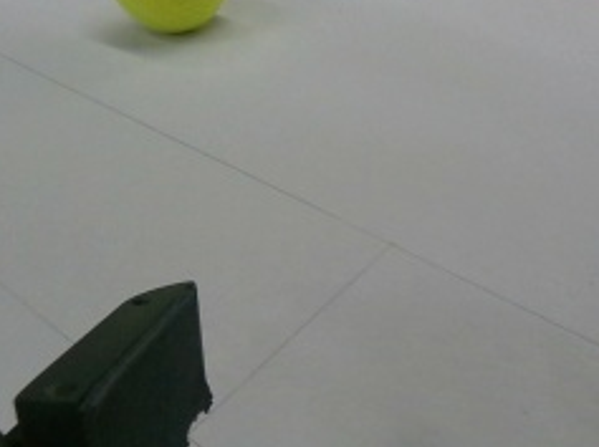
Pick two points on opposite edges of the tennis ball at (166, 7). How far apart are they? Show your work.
Physical size: about 4.9 cm
Edge pixels: (125, 7), (218, 7)
Apparent size = 218 - 125 = 93 px
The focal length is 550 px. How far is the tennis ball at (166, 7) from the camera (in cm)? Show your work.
Depth = focal length * physical size / apparent size = 550 * 4.9 / 93 = 29.0 cm
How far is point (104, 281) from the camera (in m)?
0.18
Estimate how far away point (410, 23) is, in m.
0.34
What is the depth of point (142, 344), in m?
0.08
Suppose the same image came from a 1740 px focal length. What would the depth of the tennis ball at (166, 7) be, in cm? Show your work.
Depth = focal length * physical size / apparent size = 1740 * 4.9 / 93 = 91.7 cm
